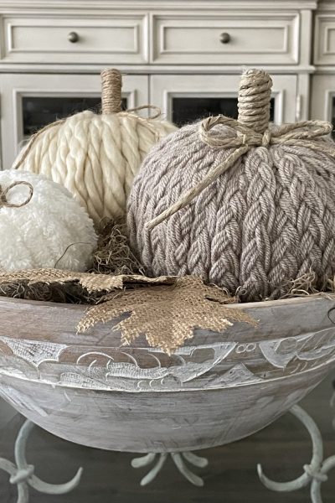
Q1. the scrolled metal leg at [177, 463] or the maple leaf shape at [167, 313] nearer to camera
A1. maple leaf shape

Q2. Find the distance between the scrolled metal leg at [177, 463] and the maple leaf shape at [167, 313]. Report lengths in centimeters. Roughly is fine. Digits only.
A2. 20

